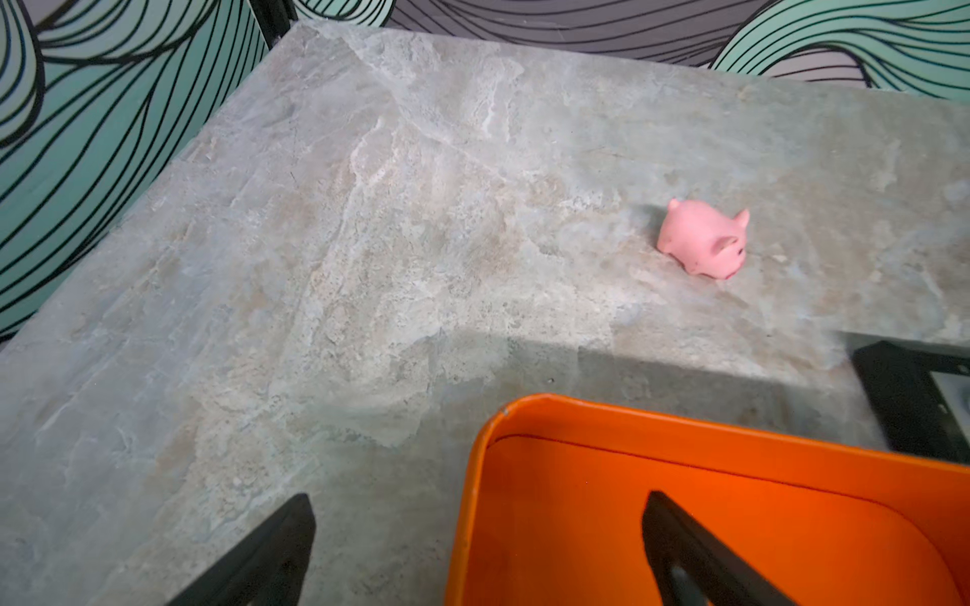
Q1. Straight-line distance, gripper fingertips to the pink pig toy, in inches? Roughly is fine.
A1. 7 inches

Q2. Tell the distance of the fingers tips to the orange tray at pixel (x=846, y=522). (in inches) Roughly is fine.
A2. 6 inches

